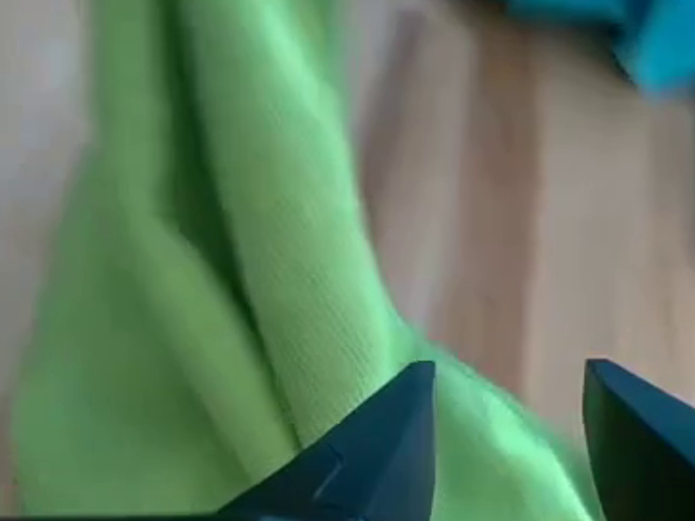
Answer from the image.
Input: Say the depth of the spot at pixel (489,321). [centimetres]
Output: The camera is 26.0 cm from the spot at pixel (489,321).
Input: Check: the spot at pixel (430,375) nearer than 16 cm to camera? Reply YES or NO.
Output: YES
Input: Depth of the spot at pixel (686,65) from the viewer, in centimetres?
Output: 31.7 cm, roughly.
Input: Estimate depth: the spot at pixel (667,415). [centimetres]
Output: That's 7.4 cm.
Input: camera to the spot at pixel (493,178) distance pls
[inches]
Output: Roughly 11.4 in.
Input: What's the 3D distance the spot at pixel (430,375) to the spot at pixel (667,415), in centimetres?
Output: It's about 3.5 cm.
